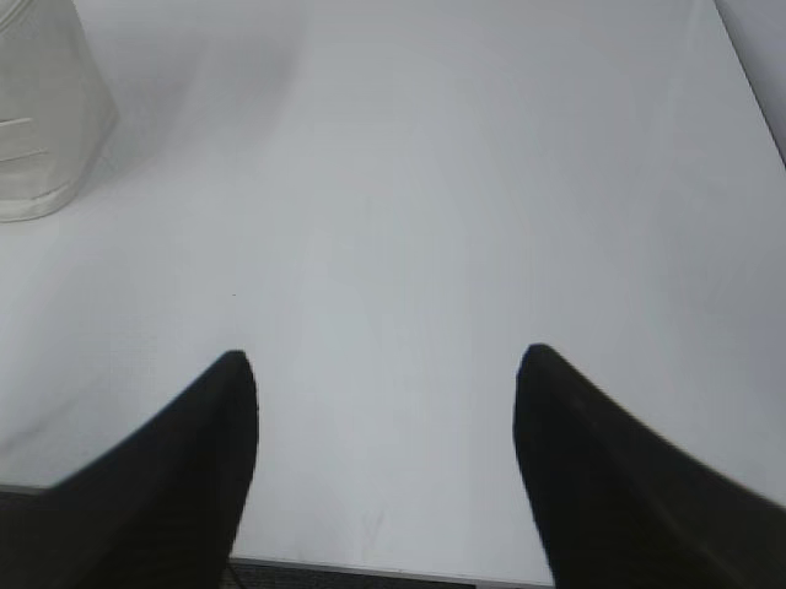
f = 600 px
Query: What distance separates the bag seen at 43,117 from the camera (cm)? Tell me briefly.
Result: 38.0 centimeters or so.
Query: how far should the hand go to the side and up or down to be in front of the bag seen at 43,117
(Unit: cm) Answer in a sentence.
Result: Adjust 21.1 centimeters to the left and 0.4 centimeters up.
